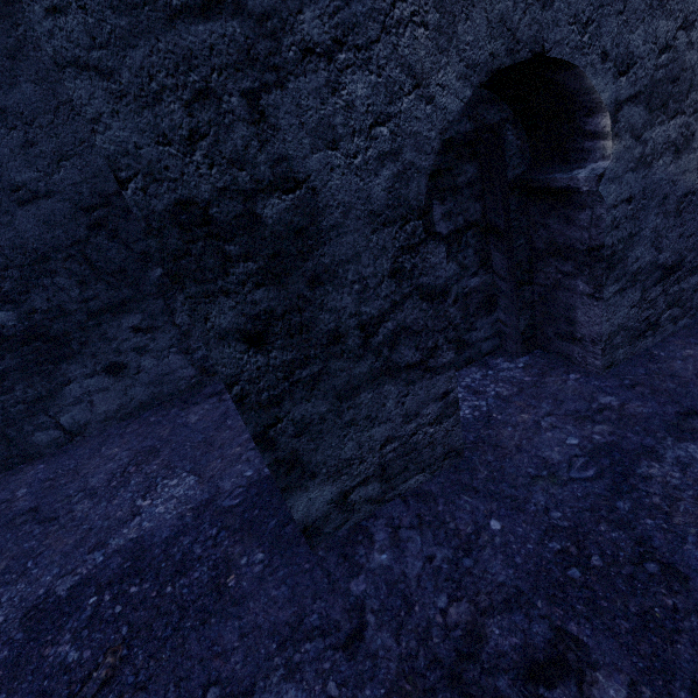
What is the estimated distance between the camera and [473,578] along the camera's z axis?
175cm

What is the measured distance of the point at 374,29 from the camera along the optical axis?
1.30m

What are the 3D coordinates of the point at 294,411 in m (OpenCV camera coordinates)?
(-0.25, 0.29, 1.73)

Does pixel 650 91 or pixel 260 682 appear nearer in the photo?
pixel 260 682

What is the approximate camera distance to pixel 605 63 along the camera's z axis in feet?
5.69

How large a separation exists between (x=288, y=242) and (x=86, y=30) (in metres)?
0.80

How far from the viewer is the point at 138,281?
11.4 feet

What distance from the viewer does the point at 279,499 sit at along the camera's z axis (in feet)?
8.07

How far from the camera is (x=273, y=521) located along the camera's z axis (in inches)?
91.4

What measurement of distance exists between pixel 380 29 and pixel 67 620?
324 centimetres

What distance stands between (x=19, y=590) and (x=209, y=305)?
2.48 meters

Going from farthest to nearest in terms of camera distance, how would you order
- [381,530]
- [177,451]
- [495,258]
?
[177,451] > [495,258] > [381,530]

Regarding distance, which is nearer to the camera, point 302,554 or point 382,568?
point 382,568

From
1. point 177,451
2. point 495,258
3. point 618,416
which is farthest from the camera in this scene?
point 177,451

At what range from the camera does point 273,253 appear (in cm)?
144

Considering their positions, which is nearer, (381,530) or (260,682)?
(260,682)

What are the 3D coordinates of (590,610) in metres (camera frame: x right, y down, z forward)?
(0.98, 1.06, 1.54)

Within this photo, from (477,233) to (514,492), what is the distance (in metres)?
1.76

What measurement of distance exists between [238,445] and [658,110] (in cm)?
347

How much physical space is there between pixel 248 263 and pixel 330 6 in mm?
904

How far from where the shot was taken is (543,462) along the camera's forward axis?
2.17m

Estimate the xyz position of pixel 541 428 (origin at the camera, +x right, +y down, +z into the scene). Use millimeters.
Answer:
(1228, 503, 2388)

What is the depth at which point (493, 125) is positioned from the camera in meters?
2.30
